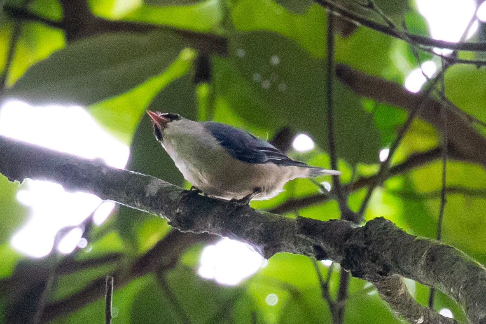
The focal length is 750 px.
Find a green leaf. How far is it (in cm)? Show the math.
Location: (97, 68)
Edge pixels: (7, 94), (181, 43)
Apparent size = sqrt((181 - 7)^2 + (94 - 43)^2) = 181 px
True size: about 12.2 cm
Depth = focal length * true size / apparent size = 750 * 12.2 / 181 = 50.6 cm
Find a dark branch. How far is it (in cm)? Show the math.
Location: (362, 180)
Edge pixels: (270, 211), (450, 150)
Apparent size = sqrt((450 - 270)^2 + (211 - 150)^2) = 190 px
True size: about 14.6 cm
Depth = focal length * true size / apparent size = 750 * 14.6 / 190 = 57.6 cm
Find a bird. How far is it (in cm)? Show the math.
Location: (227, 158)
Edge pixels: (154, 134), (336, 174)
Apparent size = sqrt((336 - 154)^2 + (174 - 134)^2) = 186 px
True size: about 11.8 cm
Depth = focal length * true size / apparent size = 750 * 11.8 / 186 = 47.6 cm
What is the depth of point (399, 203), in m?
0.60
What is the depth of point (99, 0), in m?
0.64
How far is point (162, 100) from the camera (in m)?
0.54
